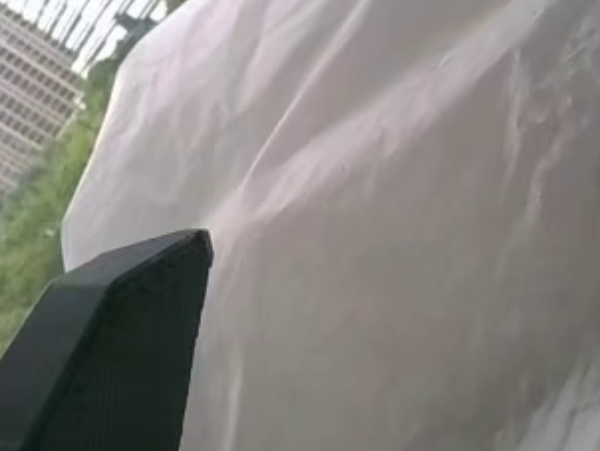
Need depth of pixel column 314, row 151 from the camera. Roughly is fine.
Pixel column 314, row 151 lies at roughly 161 mm from the camera.

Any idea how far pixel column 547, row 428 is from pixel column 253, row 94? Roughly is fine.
As the crow flies, pixel column 547, row 428 to pixel column 253, row 94 is 128 mm.

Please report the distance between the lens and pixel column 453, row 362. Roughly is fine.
The z-distance from the camera to pixel column 453, row 362 is 105 mm.

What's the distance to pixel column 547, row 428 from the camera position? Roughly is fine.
From the lens, pixel column 547, row 428 is about 85 mm away.

